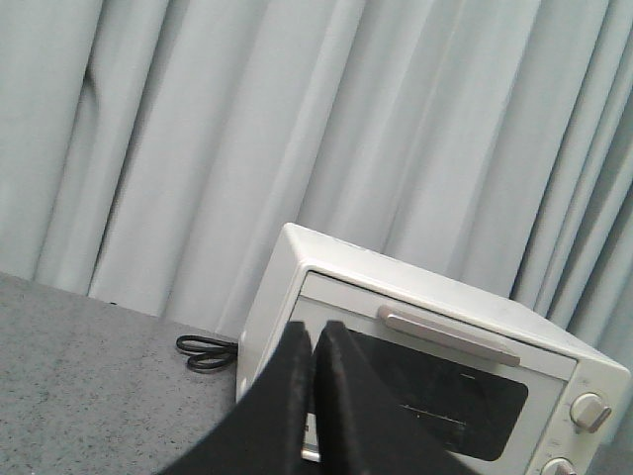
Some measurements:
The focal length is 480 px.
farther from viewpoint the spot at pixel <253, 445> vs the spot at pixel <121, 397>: The spot at pixel <121, 397>
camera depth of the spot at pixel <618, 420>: 34.9 in
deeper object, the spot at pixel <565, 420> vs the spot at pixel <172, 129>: The spot at pixel <172, 129>
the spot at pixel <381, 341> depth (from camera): 17.9 in
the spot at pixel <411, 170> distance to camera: 31.0 in
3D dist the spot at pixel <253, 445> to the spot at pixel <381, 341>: 16.1 in
